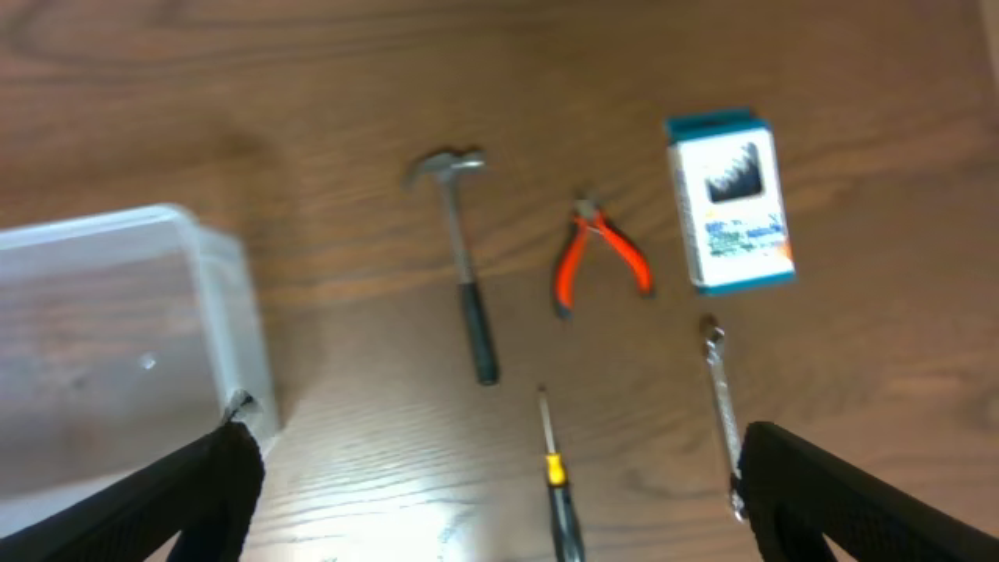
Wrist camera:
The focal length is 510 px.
[request] The small screwdriver box @ (723,155) — real length, in cm?
[reply] 14.9
[request] Along the viewing direction, how far away is the small screwdriver box @ (723,155), in cm?
[reply] 40.1
[request] Planning a pinch grasp: is the small screwdriver box @ (723,155) narrower than the 5 cm finger gap? Write 1 for yes and 0 for no.
[reply] 0
